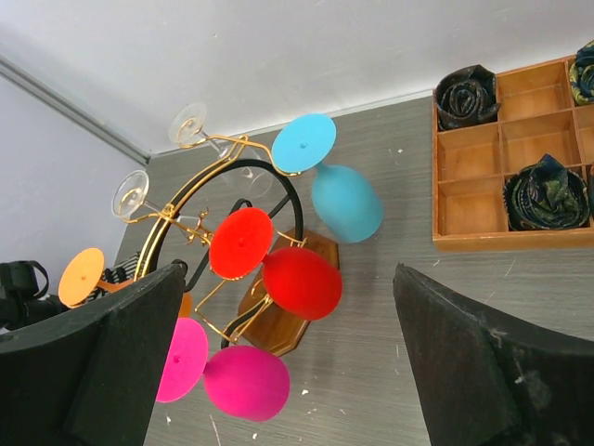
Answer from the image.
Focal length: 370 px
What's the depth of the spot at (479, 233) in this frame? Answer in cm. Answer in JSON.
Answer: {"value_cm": 50.3}
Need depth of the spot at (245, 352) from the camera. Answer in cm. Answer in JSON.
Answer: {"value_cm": 40.9}
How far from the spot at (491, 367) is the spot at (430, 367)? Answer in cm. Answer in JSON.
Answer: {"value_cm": 3.6}
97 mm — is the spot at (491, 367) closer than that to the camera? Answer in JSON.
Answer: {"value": true}
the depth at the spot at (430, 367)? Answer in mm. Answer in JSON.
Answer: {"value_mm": 111}
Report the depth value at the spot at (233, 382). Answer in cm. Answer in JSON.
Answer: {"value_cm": 38.1}
